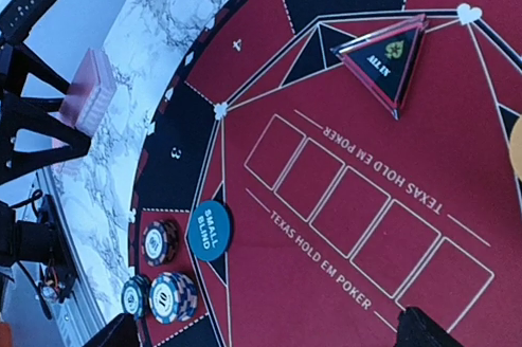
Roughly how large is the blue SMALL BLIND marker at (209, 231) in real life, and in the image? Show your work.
Physical span: about 5.0 cm
Endpoints: (209, 200), (209, 262)
Span in pixels = 262 - 200 = 62 px
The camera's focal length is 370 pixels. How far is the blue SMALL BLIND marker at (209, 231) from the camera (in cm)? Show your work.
Depth = focal length * physical span / span in pixels = 370 * 5.0 / 62 = 29.8 cm
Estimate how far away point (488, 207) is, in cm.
16.4
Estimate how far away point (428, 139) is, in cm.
19.5
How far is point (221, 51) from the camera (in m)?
0.333
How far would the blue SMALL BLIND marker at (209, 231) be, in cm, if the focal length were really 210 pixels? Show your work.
Depth = focal length * physical span / span in pixels = 210 * 5.0 / 62 = 16.9 cm
